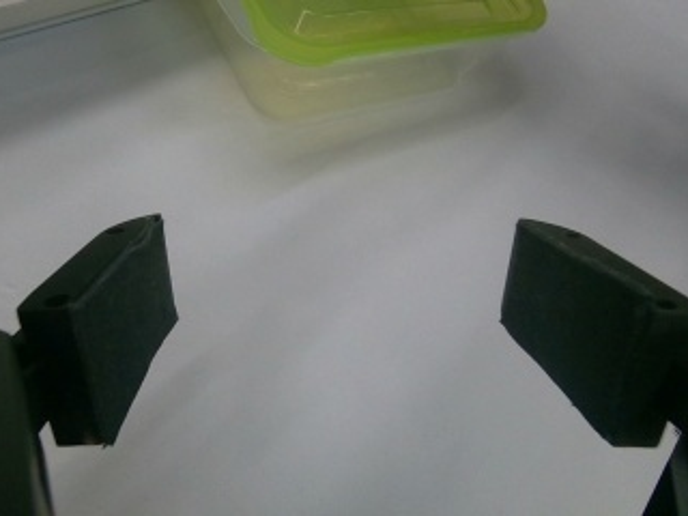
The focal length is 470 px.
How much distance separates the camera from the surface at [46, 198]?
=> Roughly 148 mm.
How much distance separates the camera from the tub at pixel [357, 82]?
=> Roughly 232 mm.
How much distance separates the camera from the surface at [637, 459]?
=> Roughly 191 mm.
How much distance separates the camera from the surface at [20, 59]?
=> Roughly 169 mm.
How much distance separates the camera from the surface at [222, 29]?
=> Roughly 216 mm.
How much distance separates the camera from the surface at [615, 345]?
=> Roughly 81 mm.
